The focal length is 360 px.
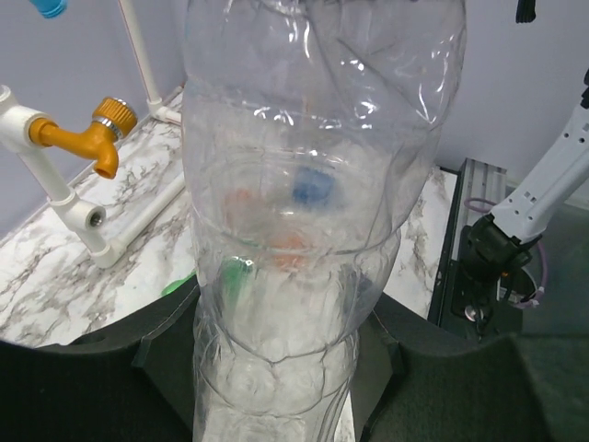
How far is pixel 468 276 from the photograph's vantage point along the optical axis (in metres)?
0.625

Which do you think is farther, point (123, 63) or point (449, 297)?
point (123, 63)

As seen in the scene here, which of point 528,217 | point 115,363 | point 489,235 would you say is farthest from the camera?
point 489,235

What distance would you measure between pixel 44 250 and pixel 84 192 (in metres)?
0.138

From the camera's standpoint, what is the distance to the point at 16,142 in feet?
1.187

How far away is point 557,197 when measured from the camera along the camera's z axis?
44.5 cm

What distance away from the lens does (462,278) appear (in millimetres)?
626

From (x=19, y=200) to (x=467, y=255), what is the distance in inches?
31.24

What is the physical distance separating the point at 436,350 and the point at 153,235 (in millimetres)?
650

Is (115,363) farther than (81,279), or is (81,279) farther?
(81,279)

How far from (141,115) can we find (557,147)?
810 millimetres

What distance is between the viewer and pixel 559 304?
61.6 centimetres

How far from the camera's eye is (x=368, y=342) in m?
0.097

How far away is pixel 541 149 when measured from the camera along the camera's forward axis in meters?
0.746

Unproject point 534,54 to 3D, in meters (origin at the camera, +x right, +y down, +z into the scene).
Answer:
(0.419, -0.302, 0.632)

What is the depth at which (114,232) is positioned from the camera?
2.119ft

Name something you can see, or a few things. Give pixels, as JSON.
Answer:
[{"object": "clear bottle", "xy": [313, 230]}]

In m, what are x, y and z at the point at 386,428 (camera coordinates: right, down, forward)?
(0.020, 0.045, 0.080)
